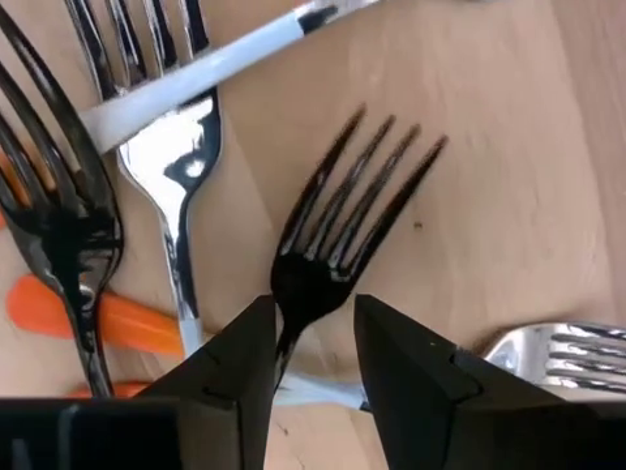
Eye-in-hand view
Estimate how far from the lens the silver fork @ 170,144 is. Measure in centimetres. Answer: Looks like 9.1 cm.
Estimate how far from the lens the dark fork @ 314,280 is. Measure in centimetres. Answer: Looks like 10.7 cm.
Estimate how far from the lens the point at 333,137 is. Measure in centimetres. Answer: Looks like 9.8 cm.
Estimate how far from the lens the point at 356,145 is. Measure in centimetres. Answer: Looks like 10.0 cm.
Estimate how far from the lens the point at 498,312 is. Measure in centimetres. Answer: Looks like 12.0 cm.
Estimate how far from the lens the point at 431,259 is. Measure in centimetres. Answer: Looks like 11.2 cm.
